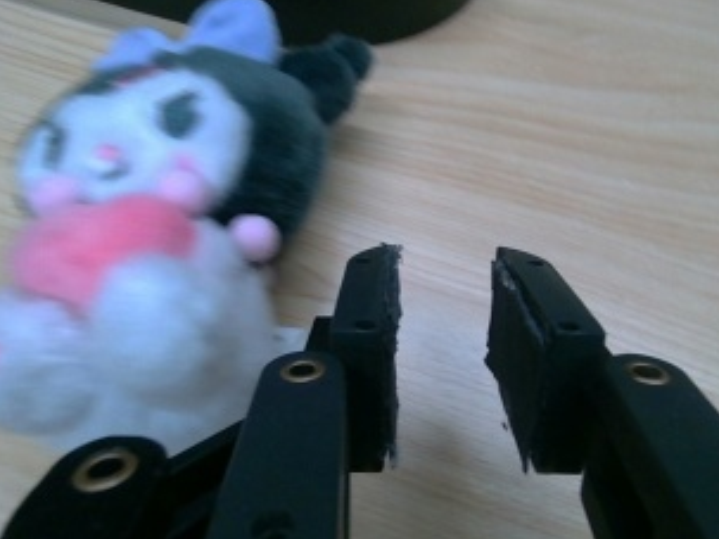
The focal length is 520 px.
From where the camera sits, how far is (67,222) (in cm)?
9.9

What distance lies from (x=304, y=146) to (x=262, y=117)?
1.2 centimetres

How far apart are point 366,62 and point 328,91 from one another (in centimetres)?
2.0

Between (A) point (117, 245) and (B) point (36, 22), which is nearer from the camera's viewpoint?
(A) point (117, 245)

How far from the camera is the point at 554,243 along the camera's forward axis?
0.514 feet

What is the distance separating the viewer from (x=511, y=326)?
0.087 metres

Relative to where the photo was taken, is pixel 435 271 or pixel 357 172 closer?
pixel 435 271

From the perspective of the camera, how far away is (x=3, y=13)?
8.54 inches

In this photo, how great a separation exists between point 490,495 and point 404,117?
128mm

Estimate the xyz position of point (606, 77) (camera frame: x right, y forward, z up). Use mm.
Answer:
(99, 199, 77)

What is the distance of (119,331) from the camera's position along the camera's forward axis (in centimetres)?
9.2

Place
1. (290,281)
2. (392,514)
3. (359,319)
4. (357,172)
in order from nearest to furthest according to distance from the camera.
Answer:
(359,319) < (392,514) < (290,281) < (357,172)

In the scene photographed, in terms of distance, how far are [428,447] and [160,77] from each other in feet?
0.350

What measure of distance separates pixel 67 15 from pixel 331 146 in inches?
5.06

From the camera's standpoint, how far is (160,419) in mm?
86

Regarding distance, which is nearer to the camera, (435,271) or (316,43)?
(435,271)

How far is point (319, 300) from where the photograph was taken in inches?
5.75

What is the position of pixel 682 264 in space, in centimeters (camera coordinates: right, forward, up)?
(10.1, 15.2, 0.2)

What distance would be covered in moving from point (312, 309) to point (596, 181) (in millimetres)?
106

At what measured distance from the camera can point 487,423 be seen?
128 millimetres

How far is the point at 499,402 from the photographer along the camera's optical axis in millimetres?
130

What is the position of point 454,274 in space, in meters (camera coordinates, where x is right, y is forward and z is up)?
(0.028, 0.151, -0.001)

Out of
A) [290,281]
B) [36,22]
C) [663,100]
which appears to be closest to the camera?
[290,281]
